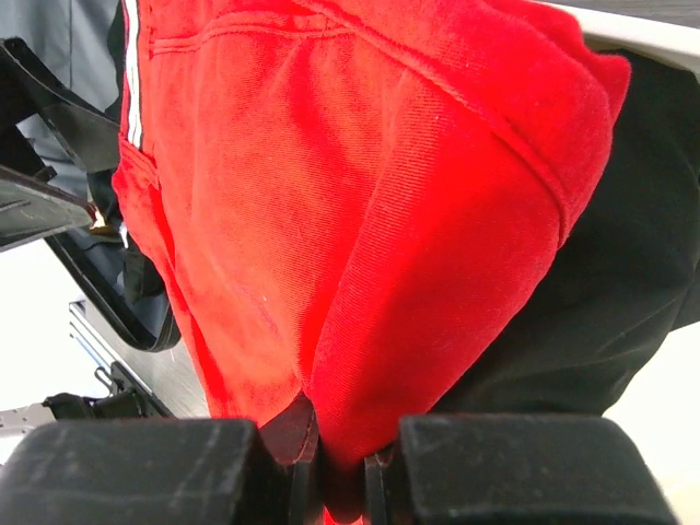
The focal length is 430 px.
I'm trying to figure out how much farther back the spot at (32, 349) is than the spot at (501, 166). Any idea, in cm? A rough figure will do. Answer in a sentence. -> The gap is 49 cm.
